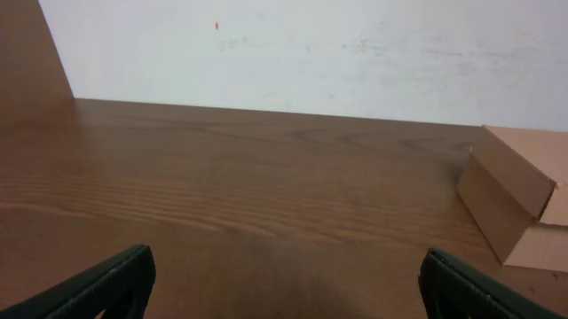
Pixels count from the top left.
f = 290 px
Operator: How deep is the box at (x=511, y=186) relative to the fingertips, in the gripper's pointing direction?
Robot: 7.1in
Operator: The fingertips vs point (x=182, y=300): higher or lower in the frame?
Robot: higher
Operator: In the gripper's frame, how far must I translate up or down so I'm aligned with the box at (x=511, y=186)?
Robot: 3.2in down
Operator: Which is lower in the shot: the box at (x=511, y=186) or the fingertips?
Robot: the fingertips
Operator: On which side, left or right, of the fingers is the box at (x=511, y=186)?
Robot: right
